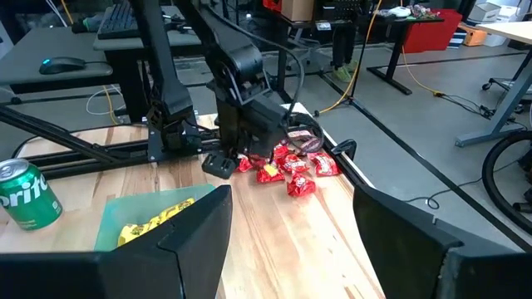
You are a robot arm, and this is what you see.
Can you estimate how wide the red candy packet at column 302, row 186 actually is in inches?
2.4 inches.
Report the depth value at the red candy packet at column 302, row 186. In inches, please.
22.5 inches.
